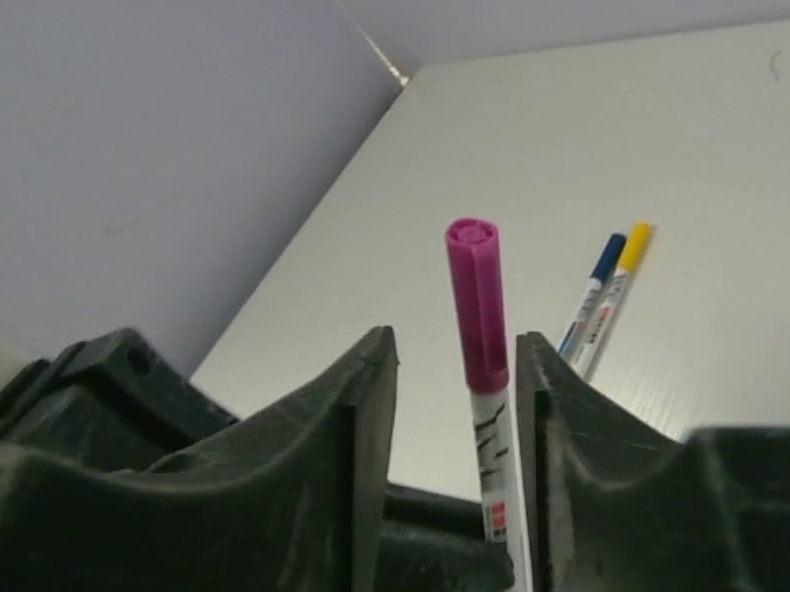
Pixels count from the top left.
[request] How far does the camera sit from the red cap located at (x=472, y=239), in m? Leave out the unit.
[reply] 0.145
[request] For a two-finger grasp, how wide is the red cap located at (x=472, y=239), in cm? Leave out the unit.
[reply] 1.0
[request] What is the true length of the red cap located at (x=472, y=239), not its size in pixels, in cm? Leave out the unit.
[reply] 4.2
